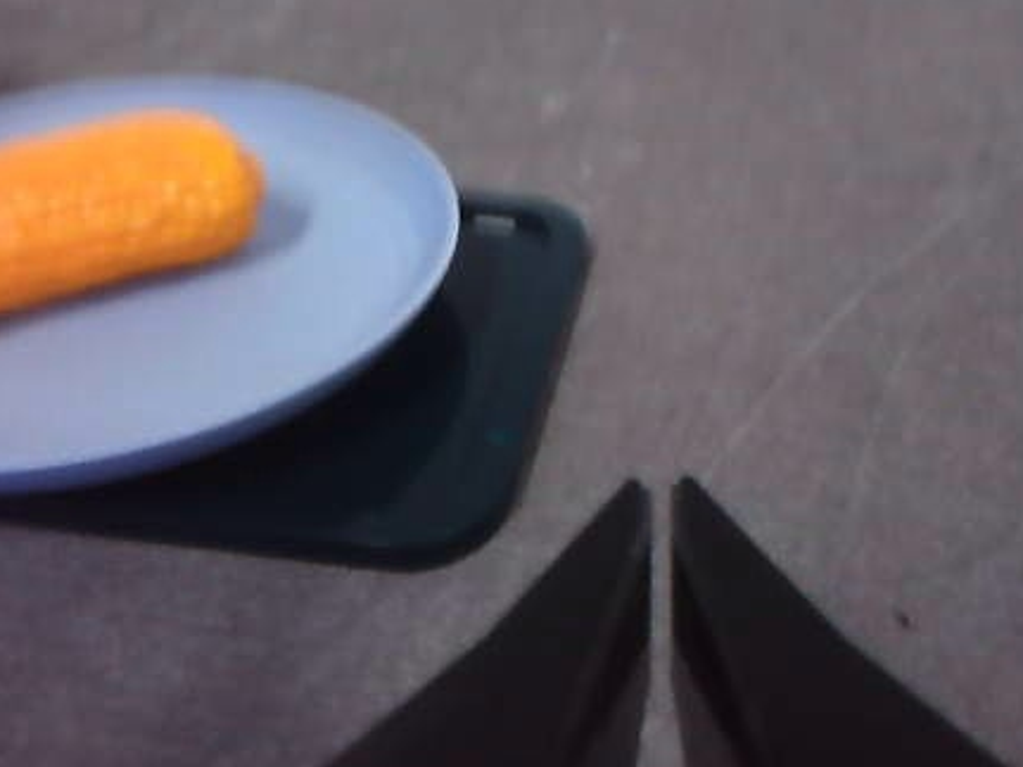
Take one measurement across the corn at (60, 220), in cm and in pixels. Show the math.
Physical size ≈ 5.0 cm
Endpoints: (39, 135), (80, 296)
Size in pixels = √((80 - 39)² + (296 - 135)²) = 166 px
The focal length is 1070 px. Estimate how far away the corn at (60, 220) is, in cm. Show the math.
Distance = focal length × physical size / size in pixels = 1070 × 5.0 / 166 = 32.2 cm
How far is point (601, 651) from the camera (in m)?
0.083
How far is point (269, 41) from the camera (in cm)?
51.5
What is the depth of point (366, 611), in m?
0.248
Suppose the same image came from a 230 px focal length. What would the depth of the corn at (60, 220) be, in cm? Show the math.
Distance = focal length × physical size / size in pixels = 230 × 5.0 / 166 = 6.9 cm
